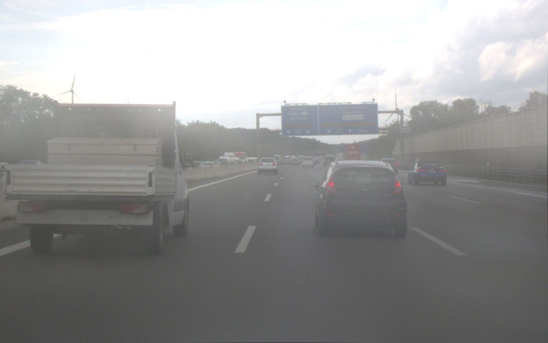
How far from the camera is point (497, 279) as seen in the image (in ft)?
41.7

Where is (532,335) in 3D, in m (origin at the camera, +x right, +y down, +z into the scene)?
(2.27, 1.45, 8.55)

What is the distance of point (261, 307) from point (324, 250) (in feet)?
21.1

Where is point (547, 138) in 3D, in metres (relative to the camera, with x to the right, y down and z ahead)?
(22.15, -2.38, 78.57)

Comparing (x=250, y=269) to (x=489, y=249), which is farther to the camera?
(x=489, y=249)

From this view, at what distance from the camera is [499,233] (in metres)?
20.1

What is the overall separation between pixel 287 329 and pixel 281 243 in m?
8.65

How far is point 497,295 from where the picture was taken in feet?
36.8

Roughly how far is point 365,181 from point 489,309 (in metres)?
6.80

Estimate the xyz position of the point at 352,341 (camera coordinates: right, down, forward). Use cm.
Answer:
(67, 145, 821)

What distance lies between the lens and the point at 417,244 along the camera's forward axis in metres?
16.9

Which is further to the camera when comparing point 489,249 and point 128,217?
point 489,249

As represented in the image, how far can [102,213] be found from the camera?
12184 mm

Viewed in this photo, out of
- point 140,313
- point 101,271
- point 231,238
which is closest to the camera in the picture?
point 140,313

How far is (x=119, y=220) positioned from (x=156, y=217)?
158 cm

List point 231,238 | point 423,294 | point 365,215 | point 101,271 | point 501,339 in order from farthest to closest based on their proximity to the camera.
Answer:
1. point 231,238
2. point 365,215
3. point 101,271
4. point 423,294
5. point 501,339

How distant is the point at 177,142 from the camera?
16351 millimetres

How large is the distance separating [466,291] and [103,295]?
4159mm

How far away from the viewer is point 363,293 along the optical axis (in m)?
11.0

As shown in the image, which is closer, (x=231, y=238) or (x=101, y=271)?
(x=101, y=271)

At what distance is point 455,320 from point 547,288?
2989 mm

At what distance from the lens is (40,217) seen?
1248cm

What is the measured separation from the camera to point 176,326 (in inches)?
353
